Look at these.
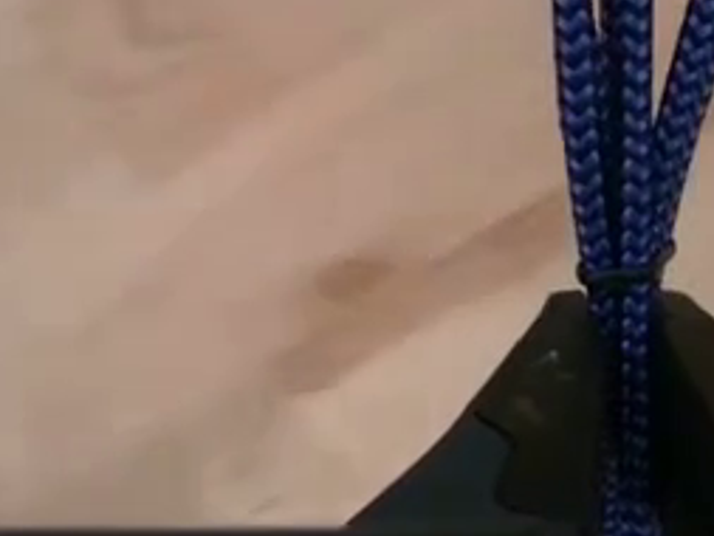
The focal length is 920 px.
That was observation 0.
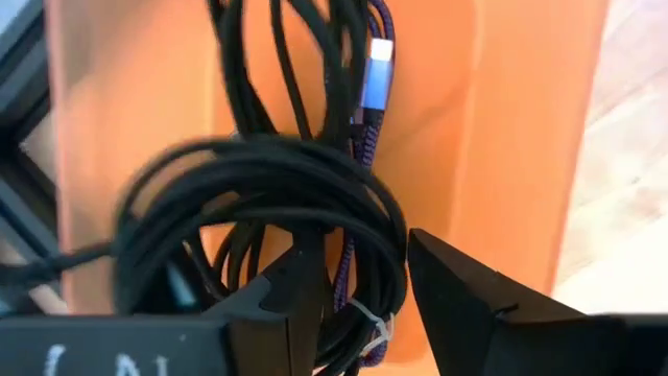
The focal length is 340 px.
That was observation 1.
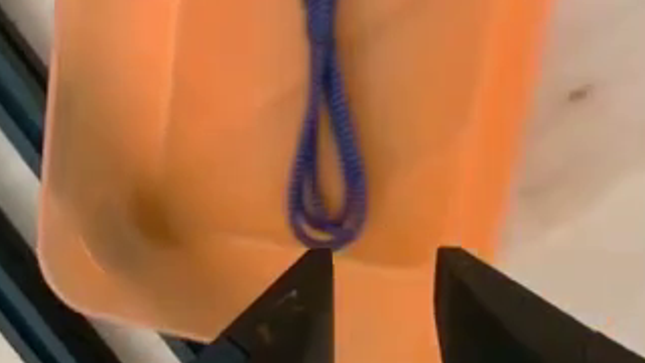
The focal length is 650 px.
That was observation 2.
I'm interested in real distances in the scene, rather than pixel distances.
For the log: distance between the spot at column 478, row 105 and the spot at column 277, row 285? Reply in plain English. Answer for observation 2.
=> About 154 mm apart.
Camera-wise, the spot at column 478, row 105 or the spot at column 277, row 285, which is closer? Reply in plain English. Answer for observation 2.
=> The spot at column 277, row 285, it seems.
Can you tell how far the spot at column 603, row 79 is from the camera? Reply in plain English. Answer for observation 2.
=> 215 mm.
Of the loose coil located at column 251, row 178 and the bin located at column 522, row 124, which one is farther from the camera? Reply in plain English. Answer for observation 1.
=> The bin is farther.
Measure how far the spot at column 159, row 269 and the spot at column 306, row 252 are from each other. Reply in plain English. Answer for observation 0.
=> I get 34 mm.
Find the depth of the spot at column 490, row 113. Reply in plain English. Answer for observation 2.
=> The spot at column 490, row 113 sits about 224 mm away.
